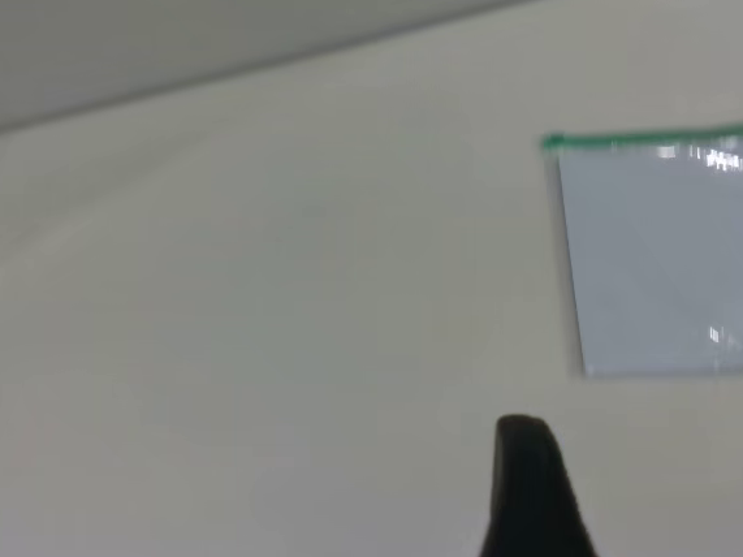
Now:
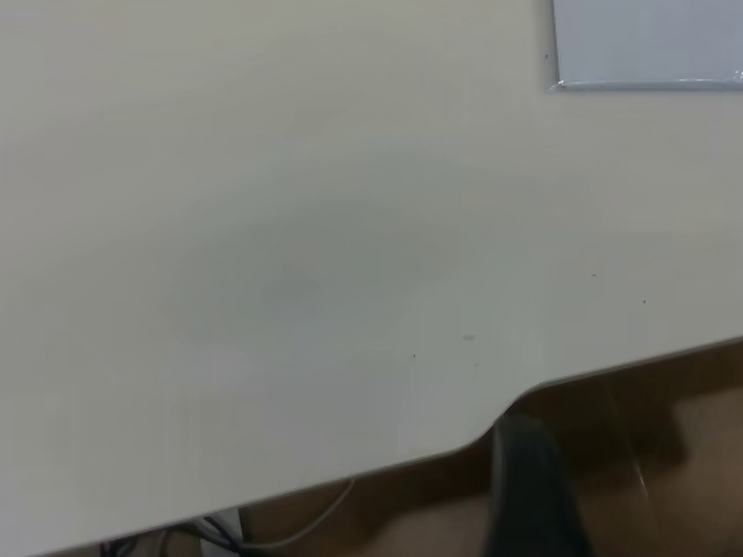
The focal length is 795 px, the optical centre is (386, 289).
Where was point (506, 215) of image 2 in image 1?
hidden
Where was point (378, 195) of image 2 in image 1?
[442, 477]
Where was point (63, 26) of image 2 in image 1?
[194, 346]
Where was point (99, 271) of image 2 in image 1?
[232, 553]
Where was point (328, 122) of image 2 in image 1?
[400, 415]
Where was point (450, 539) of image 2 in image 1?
out of view
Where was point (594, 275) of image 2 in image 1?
[618, 541]
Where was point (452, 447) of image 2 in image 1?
out of view
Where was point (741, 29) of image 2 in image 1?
[723, 320]
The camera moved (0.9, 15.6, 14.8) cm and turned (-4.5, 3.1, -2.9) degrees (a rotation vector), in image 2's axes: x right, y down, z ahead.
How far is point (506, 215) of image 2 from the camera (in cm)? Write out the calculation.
Match in image 1: hidden, so can't triangulate
Estimated depth ≈ 48.1 cm
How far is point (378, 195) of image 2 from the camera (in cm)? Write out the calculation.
Match in image 1: (442, 477)
Lens distortion: small
Corrected for the turn = (442, 477) rotated by (4.5, -3.1, 2.9) degrees = (391, 413)
Shift in y = 413 − 195 = 218 px
Pixels from centre = 413 − 289 = 124 px
Depth = (focal length × move down − pixels from centre × move ahead) / shift = (795 × 15.6 − 124 × 14.8) / 218 = (12402 − 1835.2) / 218 = 10566.8 / 218 = 48.5 cm
